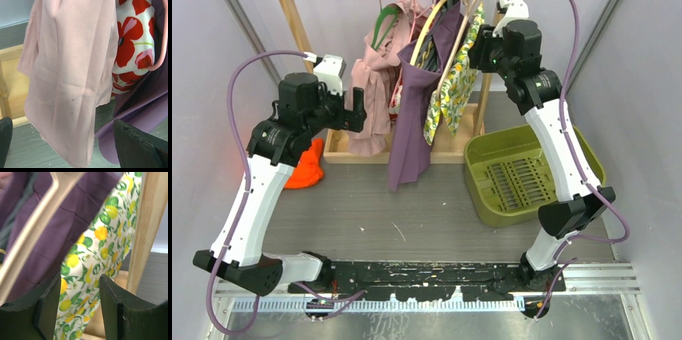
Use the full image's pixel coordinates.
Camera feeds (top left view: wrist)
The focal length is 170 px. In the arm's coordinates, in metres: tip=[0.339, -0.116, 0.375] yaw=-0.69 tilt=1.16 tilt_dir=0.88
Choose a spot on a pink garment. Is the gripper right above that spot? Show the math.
Pink garment: at (67, 77)
Going straight down, the gripper lands at: (62, 113)
Offset right in the image ≈ 0.005 m
Offset up in the image ≈ 0.024 m
Image right, in the arm's axes = (cos(yaw), sin(yaw)) = (cos(-0.69), sin(-0.69)) = (0.771, -0.637)
Image up, in the arm's axes = (-sin(yaw), cos(yaw)) = (0.637, 0.771)
Move = offset right × image right + offset up × image up = 0.005 × (0.771, -0.637) + 0.024 × (0.637, 0.771) = (0.019, 0.015) m
Target = tip + move = (0.339, -0.116) + (0.019, 0.015) = (0.358, -0.101) m
Distance to move = √(0.019² + 0.015²) = 0.024 m
Lined up (within 0.02 m)? 0.024 ≥ 0.02, so no
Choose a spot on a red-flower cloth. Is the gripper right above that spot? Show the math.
Red-flower cloth: at (131, 42)
Going straight down, the gripper lands at: (62, 113)
Offset right in the image ≈ 0.082 m
Offset up in the image ≈ 0.088 m
Image right, in the arm's axes = (cos(yaw), sin(yaw)) = (cos(-0.69), sin(-0.69)) = (0.771, -0.637)
Image up, in the arm's axes = (-sin(yaw), cos(yaw)) = (0.637, 0.771)
Move = offset right × image right + offset up × image up = 0.082 × (0.771, -0.637) + 0.088 × (0.637, 0.771) = (0.119, 0.016) m
Target = tip + move = (0.339, -0.116) + (0.119, 0.016) = (0.458, -0.100) m
Distance to move = √(0.119² + 0.016²) = 0.120 m
Lined up (within 0.02 m)? 0.120 ≥ 0.02, so no
